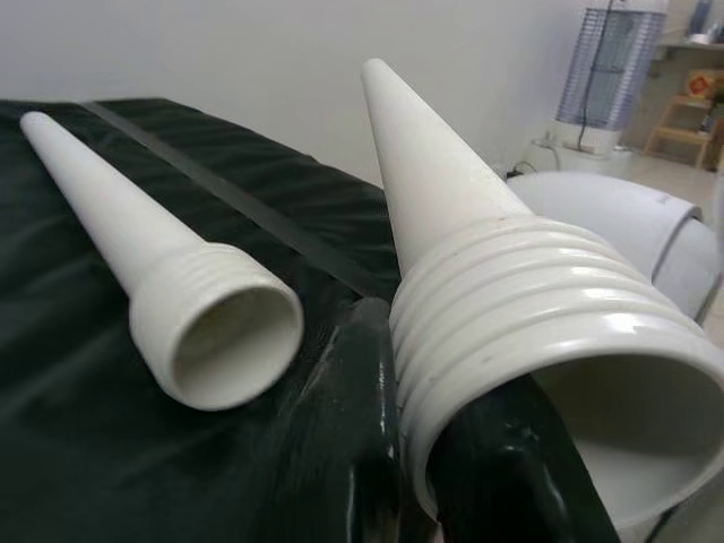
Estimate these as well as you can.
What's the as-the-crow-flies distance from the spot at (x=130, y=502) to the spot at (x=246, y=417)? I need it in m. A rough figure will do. approximately 0.04 metres
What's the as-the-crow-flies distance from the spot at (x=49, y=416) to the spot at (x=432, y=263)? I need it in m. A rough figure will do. approximately 0.13 metres
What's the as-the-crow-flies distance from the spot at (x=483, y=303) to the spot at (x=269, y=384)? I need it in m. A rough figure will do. approximately 0.10 metres
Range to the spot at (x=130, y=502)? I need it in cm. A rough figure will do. approximately 12 centimetres
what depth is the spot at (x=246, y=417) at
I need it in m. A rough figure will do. approximately 0.14 metres
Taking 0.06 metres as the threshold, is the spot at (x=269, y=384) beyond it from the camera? yes
